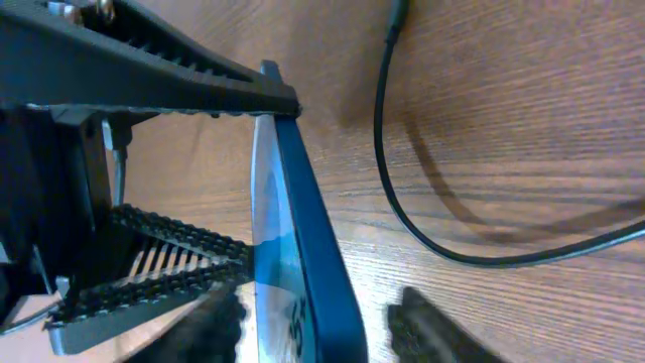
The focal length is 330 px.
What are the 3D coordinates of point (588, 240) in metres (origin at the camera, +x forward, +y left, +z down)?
(0.120, -0.099, 0.022)

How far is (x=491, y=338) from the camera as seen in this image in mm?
153

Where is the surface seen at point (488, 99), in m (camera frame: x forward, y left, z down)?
(0.145, -0.075, -0.036)

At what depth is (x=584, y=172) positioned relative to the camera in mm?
123

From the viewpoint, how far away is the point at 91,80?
0.074 meters

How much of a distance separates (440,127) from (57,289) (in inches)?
7.03

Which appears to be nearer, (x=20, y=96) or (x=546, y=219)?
(x=20, y=96)

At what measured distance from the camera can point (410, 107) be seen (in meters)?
0.172

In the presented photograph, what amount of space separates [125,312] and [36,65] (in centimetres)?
9.1

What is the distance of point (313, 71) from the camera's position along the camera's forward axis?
0.220 metres

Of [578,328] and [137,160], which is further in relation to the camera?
[137,160]

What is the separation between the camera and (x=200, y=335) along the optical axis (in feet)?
0.218

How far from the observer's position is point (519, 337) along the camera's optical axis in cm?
14.4

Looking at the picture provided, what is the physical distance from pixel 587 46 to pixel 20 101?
17.4cm

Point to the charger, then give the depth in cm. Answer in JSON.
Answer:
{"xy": [484, 261], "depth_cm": 13.9}

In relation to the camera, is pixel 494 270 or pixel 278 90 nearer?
pixel 278 90

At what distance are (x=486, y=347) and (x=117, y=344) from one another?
85.1 cm

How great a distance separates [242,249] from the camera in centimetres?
15.4
